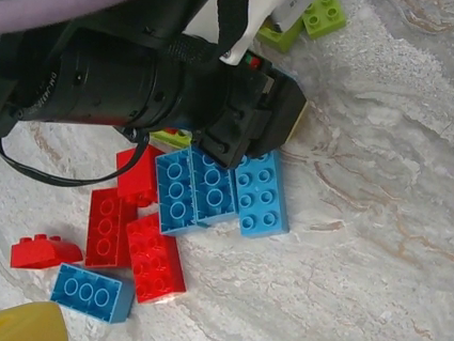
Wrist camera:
**Question:** The light blue lego at <174, 183>, left or right of the fingertips, and how much? I need it in cm. Roughly is fine.
**Answer:** Left: 7 centimeters

**Question:** To center the gripper on the lime green lego at <281, 42>, go left or right?
**Answer:** Right

**Question:** How far is the lime green lego at <281, 42> in front of your fingers, counting only the gripper's forward direction? I need it in cm. Roughly is fine.
**Answer:** 28 centimeters

**Question:** Please estimate how far the blue brick at <91, 293> lies ahead of the gripper tips along its pointing axis. I need it in cm. Roughly is fine.
**Answer:** 19 centimeters

